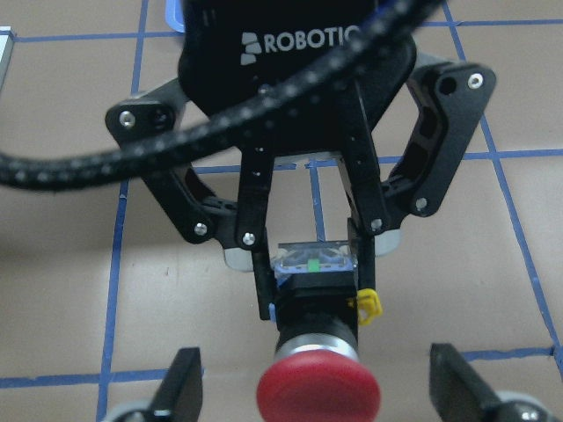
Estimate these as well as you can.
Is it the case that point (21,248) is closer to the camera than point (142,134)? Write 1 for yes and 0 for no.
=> 0
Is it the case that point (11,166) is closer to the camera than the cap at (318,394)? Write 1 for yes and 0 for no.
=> 1
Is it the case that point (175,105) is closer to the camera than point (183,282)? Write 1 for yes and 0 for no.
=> 1
